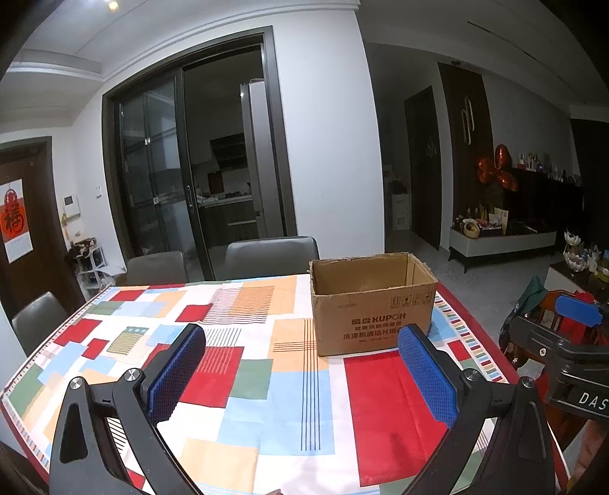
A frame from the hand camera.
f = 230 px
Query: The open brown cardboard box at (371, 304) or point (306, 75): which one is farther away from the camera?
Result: point (306, 75)
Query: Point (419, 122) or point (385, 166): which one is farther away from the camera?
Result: point (385, 166)
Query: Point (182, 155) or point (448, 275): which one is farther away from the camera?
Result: point (448, 275)
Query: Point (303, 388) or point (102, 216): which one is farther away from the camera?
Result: point (102, 216)
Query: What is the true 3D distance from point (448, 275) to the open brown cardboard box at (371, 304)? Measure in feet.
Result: roughly 7.2 feet
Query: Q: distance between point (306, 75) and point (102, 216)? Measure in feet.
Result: roughly 6.6 feet
